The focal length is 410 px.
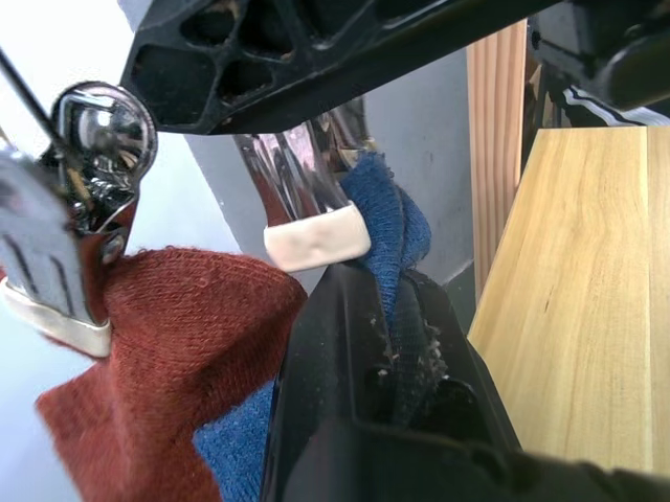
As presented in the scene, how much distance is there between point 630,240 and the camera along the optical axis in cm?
27.9

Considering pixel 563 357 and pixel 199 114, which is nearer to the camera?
pixel 199 114

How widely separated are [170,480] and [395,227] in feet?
0.257

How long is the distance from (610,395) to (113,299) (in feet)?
0.780

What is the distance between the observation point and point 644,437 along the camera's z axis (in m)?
0.193

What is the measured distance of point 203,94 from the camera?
0.208 feet

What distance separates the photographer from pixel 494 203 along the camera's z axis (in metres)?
0.461

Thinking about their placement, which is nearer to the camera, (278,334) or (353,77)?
(353,77)

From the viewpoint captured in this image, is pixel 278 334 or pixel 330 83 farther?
pixel 278 334

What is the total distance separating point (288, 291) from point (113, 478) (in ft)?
0.211

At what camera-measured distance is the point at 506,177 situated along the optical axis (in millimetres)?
408

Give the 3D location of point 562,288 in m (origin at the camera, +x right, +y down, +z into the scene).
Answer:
(0.151, 0.024, 0.272)

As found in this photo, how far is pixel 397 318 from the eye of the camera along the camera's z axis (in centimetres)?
7.5

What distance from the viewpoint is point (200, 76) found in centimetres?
6.2

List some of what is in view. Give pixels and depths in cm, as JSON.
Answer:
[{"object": "metal clip", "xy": [304, 198], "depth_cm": 8.4}, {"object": "rust-red sock", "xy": [172, 345], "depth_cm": 8.3}, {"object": "blue sock", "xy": [389, 224], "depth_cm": 8.7}]

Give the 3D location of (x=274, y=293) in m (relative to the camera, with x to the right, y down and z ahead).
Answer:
(-0.012, 0.009, 0.086)

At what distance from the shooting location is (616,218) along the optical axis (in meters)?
0.302
